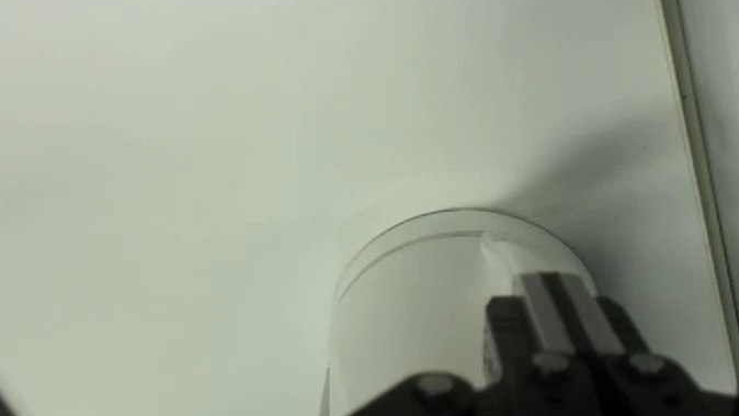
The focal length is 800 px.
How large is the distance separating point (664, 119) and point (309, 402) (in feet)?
0.907

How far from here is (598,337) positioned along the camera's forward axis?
14.0 cm

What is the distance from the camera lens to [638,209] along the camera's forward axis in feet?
1.419

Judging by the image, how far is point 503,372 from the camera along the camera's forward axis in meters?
0.135

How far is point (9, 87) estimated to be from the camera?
0.436 meters

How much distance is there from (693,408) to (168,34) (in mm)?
354

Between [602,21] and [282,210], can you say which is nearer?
[602,21]

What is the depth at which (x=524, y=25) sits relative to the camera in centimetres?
39.5

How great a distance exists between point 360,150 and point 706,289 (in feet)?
0.698

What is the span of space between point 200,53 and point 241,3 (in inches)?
1.36

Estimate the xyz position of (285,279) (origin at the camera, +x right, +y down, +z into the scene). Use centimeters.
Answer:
(-4.9, 4.2, 47.4)

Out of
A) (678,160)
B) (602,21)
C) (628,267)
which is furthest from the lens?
(628,267)

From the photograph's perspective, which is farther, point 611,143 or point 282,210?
point 282,210

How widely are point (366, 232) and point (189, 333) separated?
0.438 ft

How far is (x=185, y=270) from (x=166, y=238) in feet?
0.074

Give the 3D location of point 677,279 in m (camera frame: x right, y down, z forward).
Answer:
(0.175, 0.041, 0.449)

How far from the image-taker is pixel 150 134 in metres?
0.440

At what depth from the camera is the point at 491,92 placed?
1.352ft

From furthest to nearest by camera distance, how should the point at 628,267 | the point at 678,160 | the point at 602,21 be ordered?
1. the point at 628,267
2. the point at 678,160
3. the point at 602,21

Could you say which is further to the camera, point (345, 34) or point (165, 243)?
point (165, 243)

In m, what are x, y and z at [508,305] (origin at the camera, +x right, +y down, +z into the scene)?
(0.028, 0.020, 0.163)

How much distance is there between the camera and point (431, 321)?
0.367 m

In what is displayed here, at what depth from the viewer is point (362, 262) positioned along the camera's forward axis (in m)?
0.447
